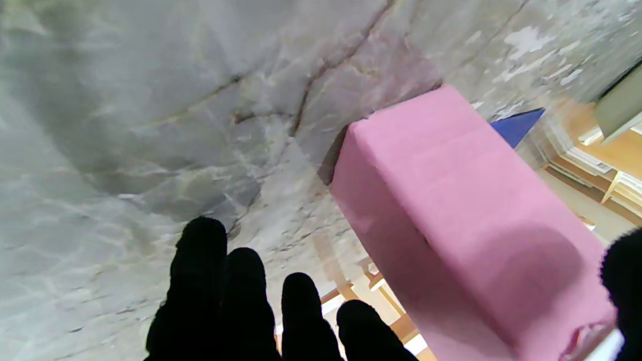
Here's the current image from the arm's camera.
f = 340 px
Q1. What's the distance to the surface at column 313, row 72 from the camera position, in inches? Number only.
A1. 3.9

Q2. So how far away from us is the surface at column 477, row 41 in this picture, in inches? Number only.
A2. 5.3

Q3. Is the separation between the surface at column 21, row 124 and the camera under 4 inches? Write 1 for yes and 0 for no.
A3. 1

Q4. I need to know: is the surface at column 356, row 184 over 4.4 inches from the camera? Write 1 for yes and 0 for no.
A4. 1

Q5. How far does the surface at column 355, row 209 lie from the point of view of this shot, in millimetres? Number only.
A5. 156

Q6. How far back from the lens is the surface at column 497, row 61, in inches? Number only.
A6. 6.3

